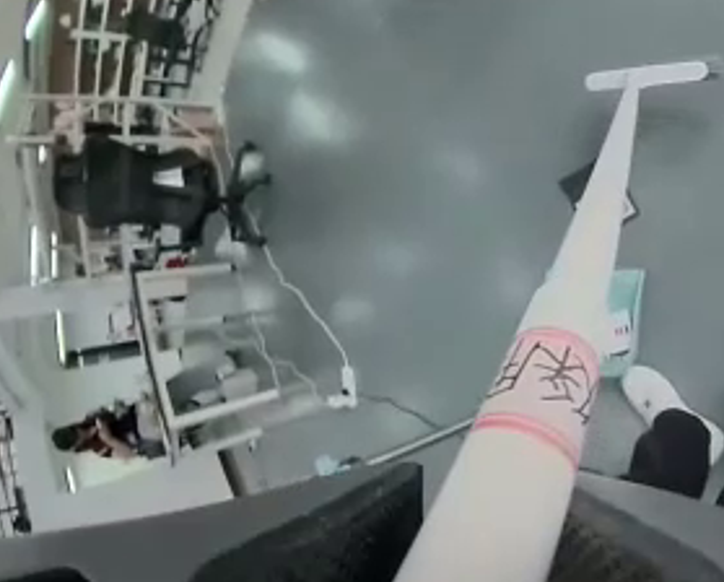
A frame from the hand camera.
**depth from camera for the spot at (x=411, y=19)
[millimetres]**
1257 millimetres.

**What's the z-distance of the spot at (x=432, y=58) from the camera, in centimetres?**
119.7 centimetres.

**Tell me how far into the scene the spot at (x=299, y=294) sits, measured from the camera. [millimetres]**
2175 millimetres.

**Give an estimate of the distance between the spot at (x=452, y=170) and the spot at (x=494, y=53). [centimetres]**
38.3 centimetres.

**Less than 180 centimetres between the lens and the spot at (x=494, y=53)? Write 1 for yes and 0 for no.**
1

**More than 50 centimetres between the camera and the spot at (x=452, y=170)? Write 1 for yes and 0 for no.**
1

